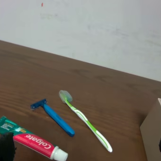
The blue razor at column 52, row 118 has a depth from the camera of 321 millimetres.
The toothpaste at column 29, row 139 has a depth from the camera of 256 millimetres.
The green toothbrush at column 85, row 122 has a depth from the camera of 334 millimetres.
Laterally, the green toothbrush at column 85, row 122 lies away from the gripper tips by 3 millimetres right.
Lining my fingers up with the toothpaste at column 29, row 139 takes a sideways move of 92 millimetres left.
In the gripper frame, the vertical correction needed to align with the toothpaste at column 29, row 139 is 122 millimetres down.
